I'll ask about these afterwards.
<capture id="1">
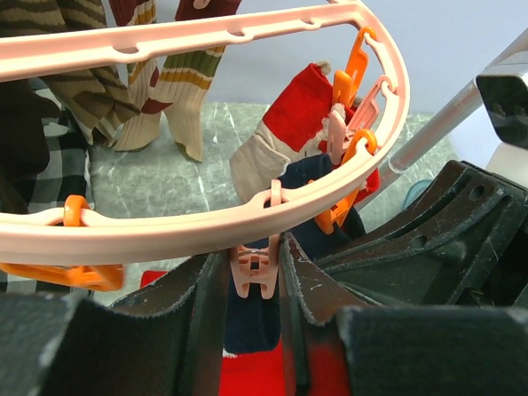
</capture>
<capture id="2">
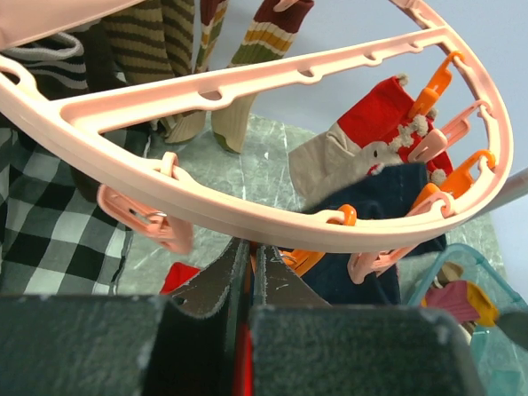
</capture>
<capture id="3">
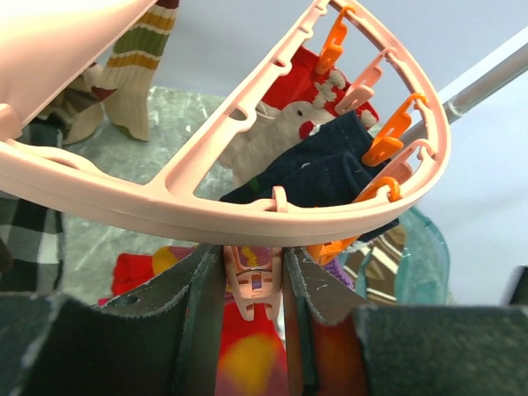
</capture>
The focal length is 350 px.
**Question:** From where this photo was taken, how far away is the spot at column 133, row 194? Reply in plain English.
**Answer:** Roughly 3.6 inches.

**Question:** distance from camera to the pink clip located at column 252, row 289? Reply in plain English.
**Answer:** Depth: 5.5 inches.

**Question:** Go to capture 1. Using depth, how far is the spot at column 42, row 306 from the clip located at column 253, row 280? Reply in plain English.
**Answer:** It's about 4.8 inches.

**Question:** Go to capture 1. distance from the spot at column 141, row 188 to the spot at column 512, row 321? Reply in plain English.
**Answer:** It's about 22.6 inches.

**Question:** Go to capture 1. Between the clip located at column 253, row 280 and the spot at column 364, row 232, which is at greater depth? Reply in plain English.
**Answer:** The spot at column 364, row 232 is further.

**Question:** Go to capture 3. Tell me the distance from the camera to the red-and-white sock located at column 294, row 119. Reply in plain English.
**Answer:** It's about 12.3 inches away.

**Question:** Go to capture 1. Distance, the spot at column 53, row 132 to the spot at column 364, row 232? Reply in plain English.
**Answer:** About 20.0 inches.

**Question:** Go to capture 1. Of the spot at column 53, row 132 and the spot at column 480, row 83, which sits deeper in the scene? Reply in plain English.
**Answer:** The spot at column 53, row 132, by depth.

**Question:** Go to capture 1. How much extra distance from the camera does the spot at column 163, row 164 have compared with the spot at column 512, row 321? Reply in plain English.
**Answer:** The spot at column 163, row 164 is 22.1 inches farther back.

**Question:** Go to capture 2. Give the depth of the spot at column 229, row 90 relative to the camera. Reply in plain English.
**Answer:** That's 6.0 inches.

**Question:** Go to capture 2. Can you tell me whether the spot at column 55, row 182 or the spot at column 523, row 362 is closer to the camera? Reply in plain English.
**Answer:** The nearer one is the spot at column 55, row 182.

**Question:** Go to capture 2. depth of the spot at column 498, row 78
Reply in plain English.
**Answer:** Roughly 23.1 inches from the viewpoint.

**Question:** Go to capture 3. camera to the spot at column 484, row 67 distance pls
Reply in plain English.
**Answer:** 31.3 inches from the camera.

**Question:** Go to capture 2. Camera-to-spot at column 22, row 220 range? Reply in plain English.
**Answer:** 18.2 inches.

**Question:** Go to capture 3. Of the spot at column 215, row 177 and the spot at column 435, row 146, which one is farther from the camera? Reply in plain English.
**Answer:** The spot at column 215, row 177, by depth.

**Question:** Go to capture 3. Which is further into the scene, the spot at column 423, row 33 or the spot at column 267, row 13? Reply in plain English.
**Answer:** The spot at column 423, row 33, it's more distant.

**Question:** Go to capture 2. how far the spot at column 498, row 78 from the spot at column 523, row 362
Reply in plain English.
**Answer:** I'd say 21.6 inches.

